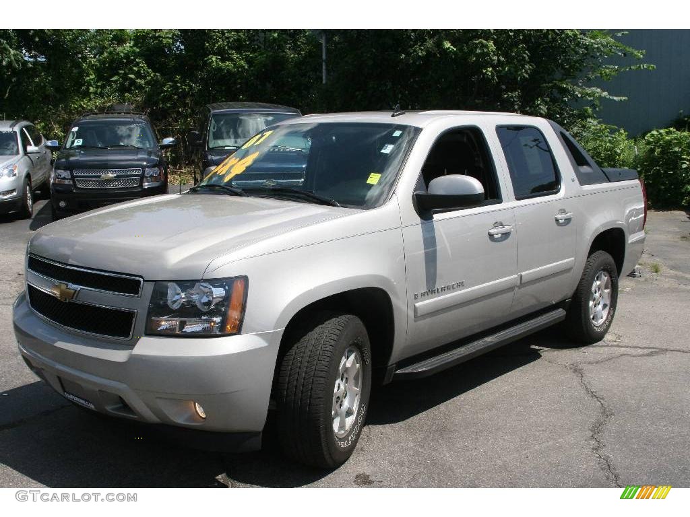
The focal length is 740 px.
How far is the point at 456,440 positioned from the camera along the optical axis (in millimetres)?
4328

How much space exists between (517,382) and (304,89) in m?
18.1

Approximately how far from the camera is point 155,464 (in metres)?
3.98

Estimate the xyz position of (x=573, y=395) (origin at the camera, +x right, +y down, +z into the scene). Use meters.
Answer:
(1.57, 0.94, 5.11)

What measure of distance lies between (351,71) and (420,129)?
1204 cm

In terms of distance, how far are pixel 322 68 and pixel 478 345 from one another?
16.2 metres

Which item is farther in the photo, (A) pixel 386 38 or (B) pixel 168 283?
(A) pixel 386 38

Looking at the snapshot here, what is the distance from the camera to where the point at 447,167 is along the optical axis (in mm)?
5066

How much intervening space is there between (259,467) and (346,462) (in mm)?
469

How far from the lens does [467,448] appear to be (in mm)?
4219

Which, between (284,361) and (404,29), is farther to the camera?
(404,29)

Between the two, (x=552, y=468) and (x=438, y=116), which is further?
(x=438, y=116)

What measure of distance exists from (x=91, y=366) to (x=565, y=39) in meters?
13.5

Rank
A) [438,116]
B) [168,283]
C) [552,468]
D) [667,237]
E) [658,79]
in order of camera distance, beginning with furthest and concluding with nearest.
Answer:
[658,79] > [667,237] > [438,116] > [552,468] > [168,283]

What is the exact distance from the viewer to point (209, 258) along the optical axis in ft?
11.0

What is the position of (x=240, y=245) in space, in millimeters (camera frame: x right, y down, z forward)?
(-486, -61, 3477)

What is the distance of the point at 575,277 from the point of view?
578 centimetres

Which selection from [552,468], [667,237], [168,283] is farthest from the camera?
[667,237]

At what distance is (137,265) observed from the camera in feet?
11.2

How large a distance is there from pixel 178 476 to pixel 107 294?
1.06m

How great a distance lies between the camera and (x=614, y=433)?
4461 millimetres

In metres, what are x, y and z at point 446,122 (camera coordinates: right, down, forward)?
(0.65, -0.88, 4.80)

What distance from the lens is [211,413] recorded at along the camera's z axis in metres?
3.37
